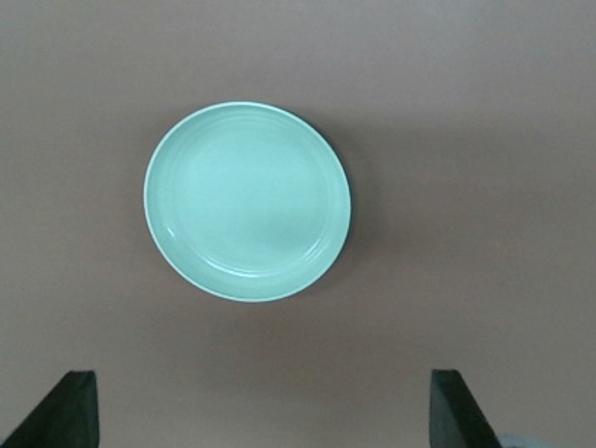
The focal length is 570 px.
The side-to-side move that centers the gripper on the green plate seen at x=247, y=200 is 4 cm to the left.
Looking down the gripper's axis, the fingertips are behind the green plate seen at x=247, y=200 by 39 cm.
